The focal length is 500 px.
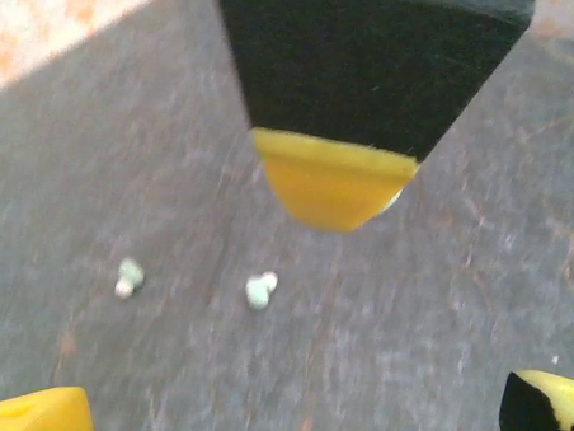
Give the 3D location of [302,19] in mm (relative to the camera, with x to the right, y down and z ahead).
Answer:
(3, -35, 89)

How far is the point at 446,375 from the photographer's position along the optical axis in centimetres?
29.4

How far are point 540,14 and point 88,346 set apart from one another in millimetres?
624

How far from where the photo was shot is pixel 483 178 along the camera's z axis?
0.41 meters

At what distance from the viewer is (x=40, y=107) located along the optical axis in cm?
55.7

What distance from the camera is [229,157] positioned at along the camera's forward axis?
0.46 meters

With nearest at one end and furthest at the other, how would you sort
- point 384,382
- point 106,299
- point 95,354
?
point 384,382
point 95,354
point 106,299

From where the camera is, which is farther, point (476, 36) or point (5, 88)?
point (5, 88)

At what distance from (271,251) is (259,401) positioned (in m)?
0.12

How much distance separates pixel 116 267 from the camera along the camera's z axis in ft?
1.24

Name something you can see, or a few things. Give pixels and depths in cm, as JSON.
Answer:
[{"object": "mint earbud", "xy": [126, 277], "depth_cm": 35.5}, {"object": "black wedge", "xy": [370, 47], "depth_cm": 9.0}]

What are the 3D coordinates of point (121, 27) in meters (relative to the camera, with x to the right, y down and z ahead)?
(-0.233, -0.264, 0.697)

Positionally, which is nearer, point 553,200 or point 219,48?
point 553,200

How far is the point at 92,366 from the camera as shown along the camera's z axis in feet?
1.04

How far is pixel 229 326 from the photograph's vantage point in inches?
13.04

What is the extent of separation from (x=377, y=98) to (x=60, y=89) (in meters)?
0.58

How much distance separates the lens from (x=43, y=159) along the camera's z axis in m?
0.48

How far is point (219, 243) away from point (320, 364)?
0.13 metres
